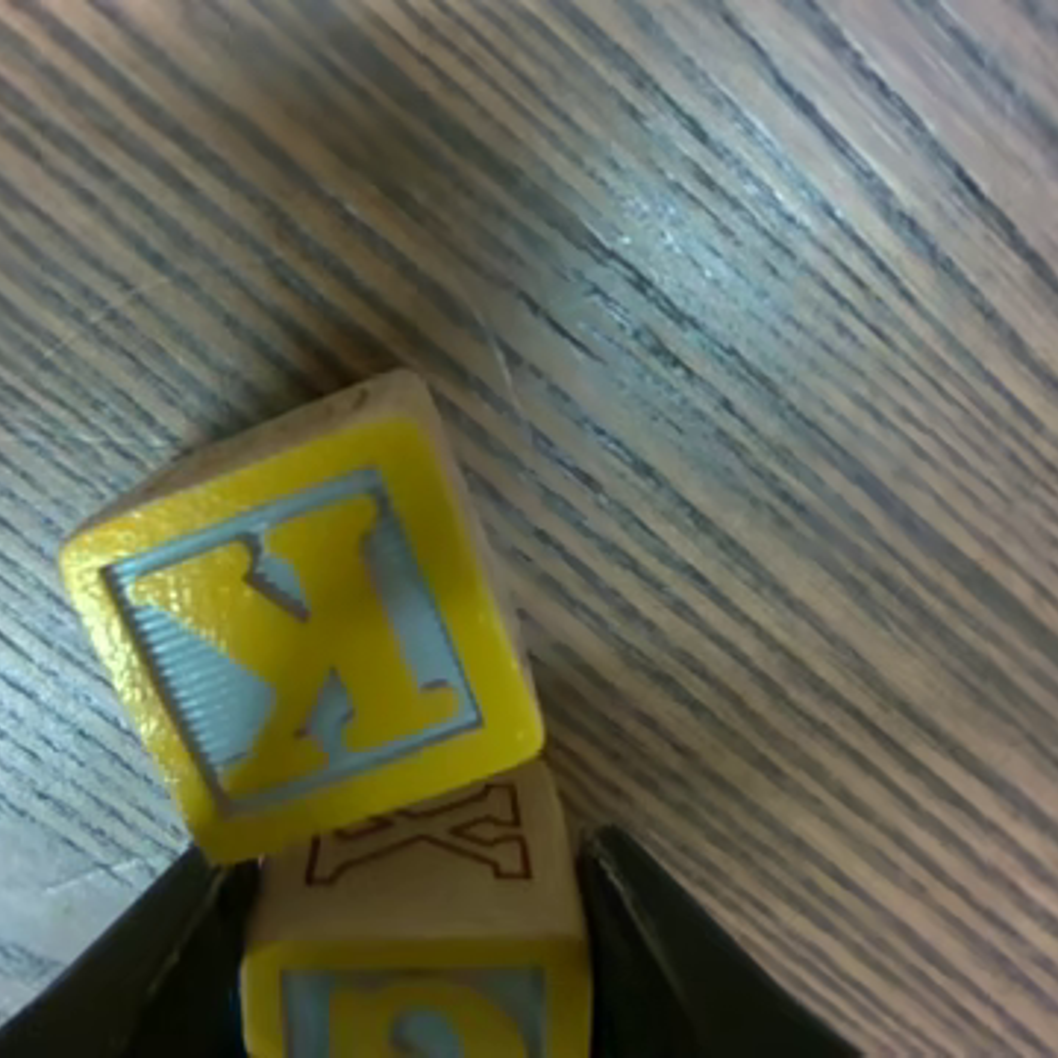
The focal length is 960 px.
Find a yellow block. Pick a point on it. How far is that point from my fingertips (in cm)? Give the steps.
Where the fingertips would meet: at (413, 875), depth ~ 9.5 cm
Yellow block: at (277, 583), depth ~ 7.2 cm
Forward = object depth - fingertip depth = 7.2 - 9.5 = -2.3 cm
Right of the fingertips ~ -1.0 cm
Down from the fingertips ~ -3.1 cm
Total distance = sqrt(forward**2 + right**2 + down**2) = sqrt((-2.3)**2 + (-1.0)**2 + (-3.1)**2) = 4.0 cm
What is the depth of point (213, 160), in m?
0.09
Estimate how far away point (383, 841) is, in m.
0.09
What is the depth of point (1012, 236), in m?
0.09
